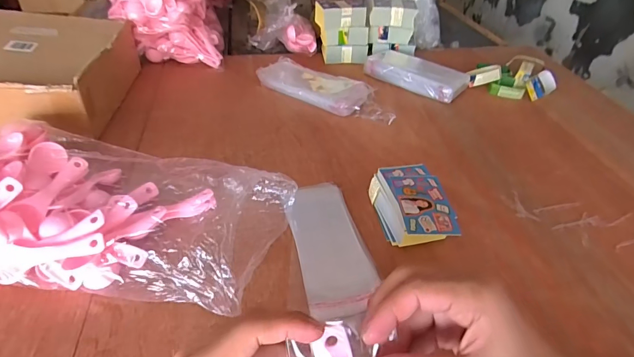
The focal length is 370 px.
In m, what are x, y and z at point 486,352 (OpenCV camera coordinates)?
(0.097, 0.100, 0.214)

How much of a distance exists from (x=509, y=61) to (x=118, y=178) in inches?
32.95

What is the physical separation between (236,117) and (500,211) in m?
0.459

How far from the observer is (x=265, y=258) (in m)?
0.435

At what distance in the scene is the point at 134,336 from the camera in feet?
1.171

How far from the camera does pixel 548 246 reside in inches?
18.45

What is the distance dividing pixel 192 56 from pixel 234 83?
5.13 inches

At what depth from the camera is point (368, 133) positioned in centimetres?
65.0

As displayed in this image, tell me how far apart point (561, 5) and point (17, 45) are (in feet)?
6.335

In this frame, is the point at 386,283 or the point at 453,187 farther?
the point at 453,187

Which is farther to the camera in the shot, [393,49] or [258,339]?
[393,49]

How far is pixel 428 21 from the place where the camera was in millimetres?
917

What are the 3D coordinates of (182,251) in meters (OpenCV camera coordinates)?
(-0.115, 0.062, 0.320)

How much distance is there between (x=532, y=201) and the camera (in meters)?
0.529

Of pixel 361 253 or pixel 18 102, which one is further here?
pixel 18 102

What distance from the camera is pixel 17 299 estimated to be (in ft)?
1.252

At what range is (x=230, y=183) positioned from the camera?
51.5 cm

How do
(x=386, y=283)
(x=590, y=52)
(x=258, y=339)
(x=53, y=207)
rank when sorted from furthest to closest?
(x=590, y=52) → (x=53, y=207) → (x=386, y=283) → (x=258, y=339)

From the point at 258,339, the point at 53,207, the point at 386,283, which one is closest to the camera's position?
the point at 258,339

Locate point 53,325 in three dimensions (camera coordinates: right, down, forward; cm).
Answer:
(-25.7, 14.3, 36.5)

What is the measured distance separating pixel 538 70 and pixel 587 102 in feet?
0.389

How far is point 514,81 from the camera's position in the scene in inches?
31.52

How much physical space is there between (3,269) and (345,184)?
40.2 cm
